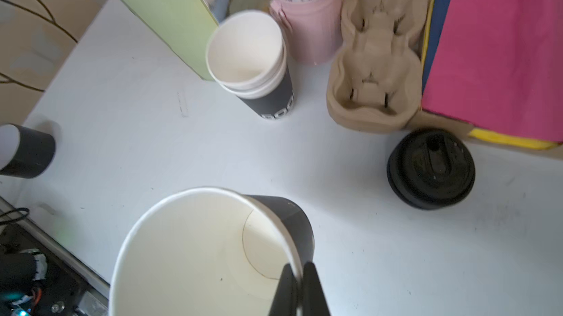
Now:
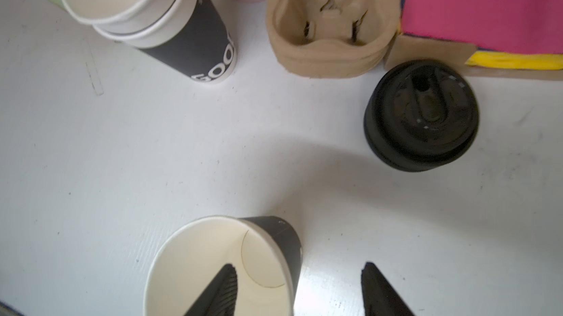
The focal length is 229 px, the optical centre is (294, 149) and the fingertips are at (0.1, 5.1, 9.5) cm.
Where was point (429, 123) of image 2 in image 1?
[437, 175]
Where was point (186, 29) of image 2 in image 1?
[274, 89]
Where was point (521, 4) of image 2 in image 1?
[507, 101]
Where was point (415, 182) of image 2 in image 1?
[424, 218]
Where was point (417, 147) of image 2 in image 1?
[427, 191]
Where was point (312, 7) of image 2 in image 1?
[357, 79]
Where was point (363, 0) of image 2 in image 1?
[394, 80]
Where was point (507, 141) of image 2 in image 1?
[498, 196]
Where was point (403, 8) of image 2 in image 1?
[423, 93]
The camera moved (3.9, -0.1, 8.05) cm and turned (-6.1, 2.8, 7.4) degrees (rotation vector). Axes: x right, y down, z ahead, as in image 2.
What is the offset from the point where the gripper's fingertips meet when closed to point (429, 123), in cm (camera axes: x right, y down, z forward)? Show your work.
Same point in image 1: (437, 175)
Lens distortion: small, but non-square pixels can throw off triangulation
Depth by eye ≈ 18.9 cm
Right of the camera ≈ 11.1 cm
Down from the camera ≈ -1.9 cm
Offset = (right, down, depth) − fingertips = (11.1, -1.9, 18.9) − (0.1, 5.1, 9.5) = (11.0, -7.0, 9.4) cm
Between the fingers? no
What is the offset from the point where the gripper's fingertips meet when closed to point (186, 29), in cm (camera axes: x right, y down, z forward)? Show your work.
Same point in image 1: (274, 89)
Lens distortion: small
With the camera's turn undone = (274, 89) rotated by (6.1, -2.8, -7.4) degrees = (252, 66)
Shift in x = 252 − 186 = 66 px
Pixels from centre = 252 − 294 = -42 px
Depth = (focal length × move right − pixels from centre × move ahead) ÷ shift = (229 × 3.9 − (-42) × 8.05) ÷ 66 = (893.1 − (-338.1)) ÷ 66 = 1231.2 ÷ 66 = 18.7 cm
Right of the camera ≈ -8.8 cm
Down from the camera ≈ -9.1 cm
Offset = (right, down, depth) − fingertips = (-8.8, -9.1, 18.7) − (0.1, 5.1, 9.5) = (-8.9, -14.2, 9.2) cm
Between the fingers? no
